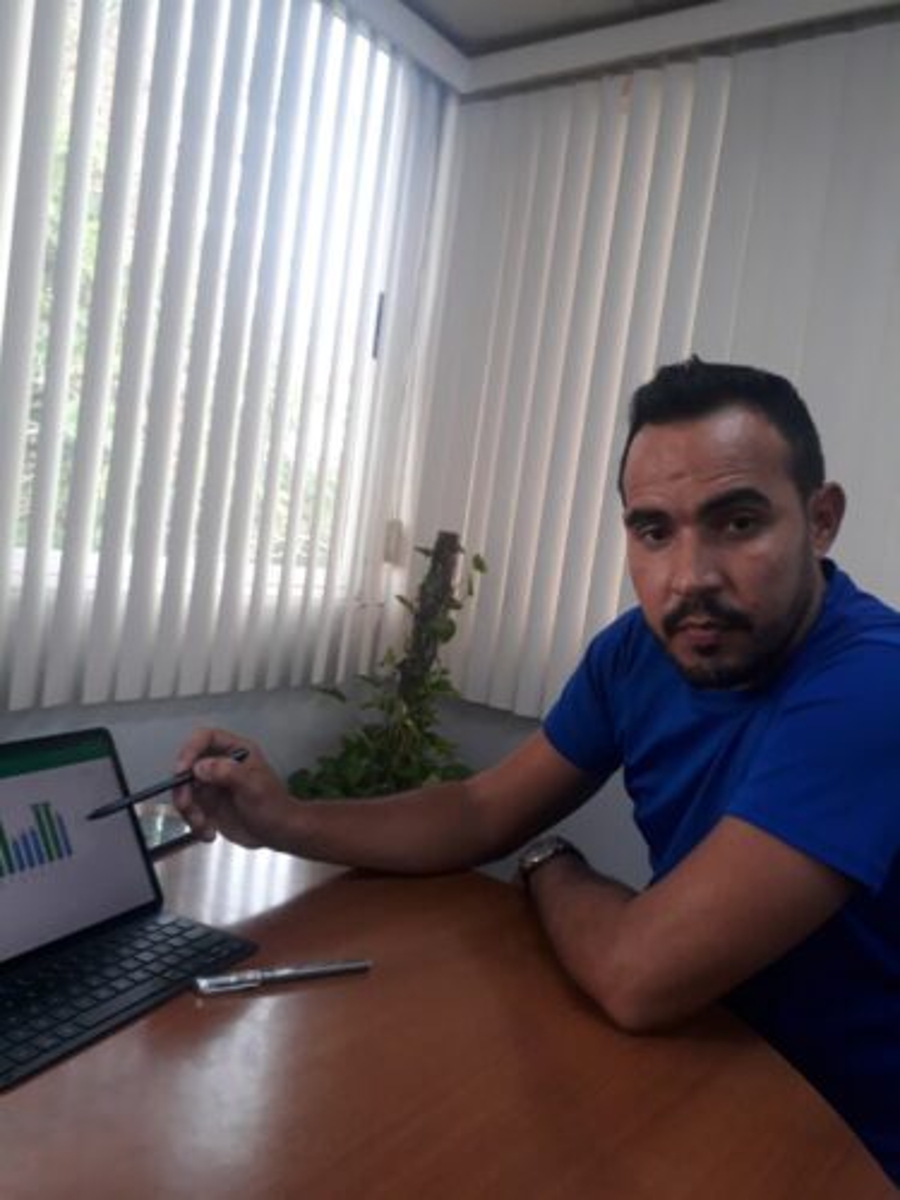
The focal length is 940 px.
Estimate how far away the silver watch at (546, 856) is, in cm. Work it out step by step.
Edges: (517, 875), (574, 845)
Physical size: about 6.4 cm
Size in the image = sqrt((574 - 517)^2 + (875 - 845)^2) = 64 px
Distance = focal length * physical size / size in the image = 940 * 6.4 / 64 = 94.0 cm
